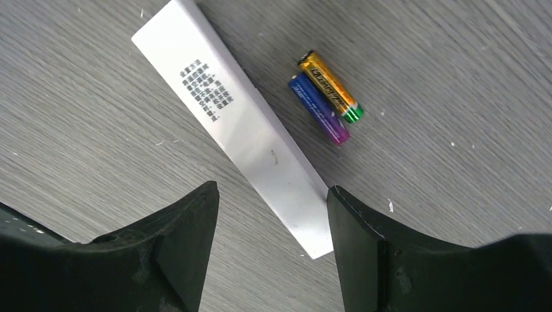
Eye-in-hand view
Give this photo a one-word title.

Gripping

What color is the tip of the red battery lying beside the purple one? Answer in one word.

Green, though that battery is mostly yellow-orange and black, not red.

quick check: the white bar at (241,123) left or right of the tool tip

left

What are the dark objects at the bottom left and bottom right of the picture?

They are the black fingers of the gripper.

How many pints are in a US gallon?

There are 8 pints in a US gallon.

